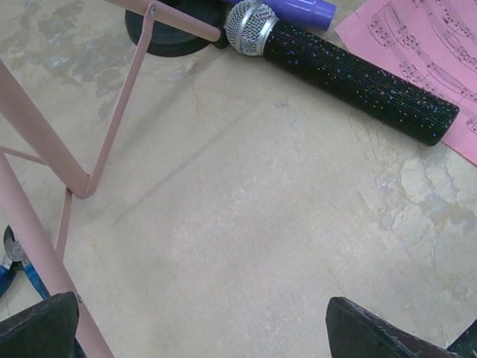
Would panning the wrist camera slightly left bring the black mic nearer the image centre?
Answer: no
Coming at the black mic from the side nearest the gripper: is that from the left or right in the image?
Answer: left
